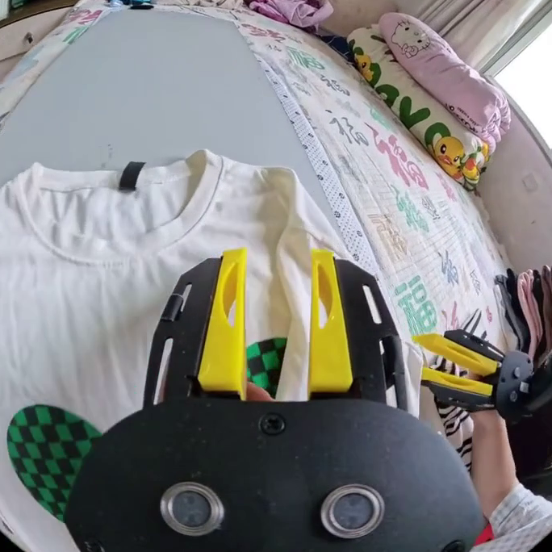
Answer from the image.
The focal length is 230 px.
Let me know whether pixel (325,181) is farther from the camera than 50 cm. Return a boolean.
False
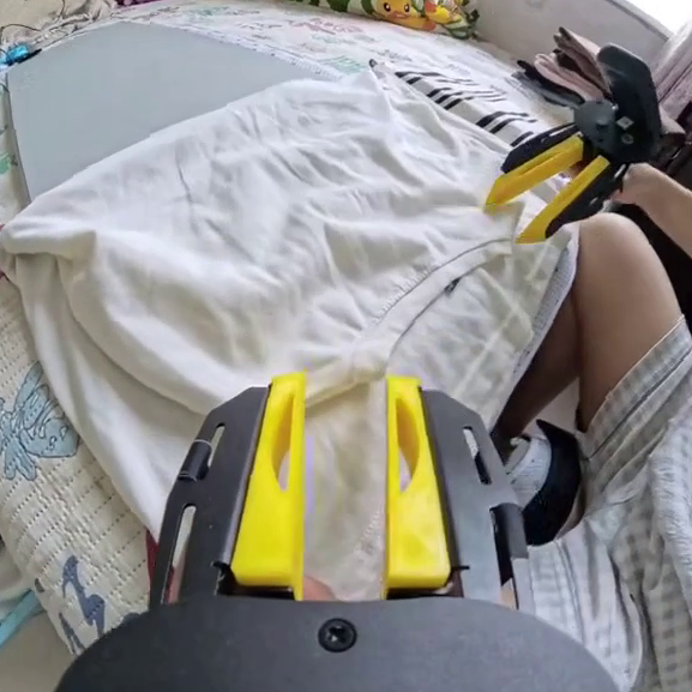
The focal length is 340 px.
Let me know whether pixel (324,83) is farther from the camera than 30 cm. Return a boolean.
True
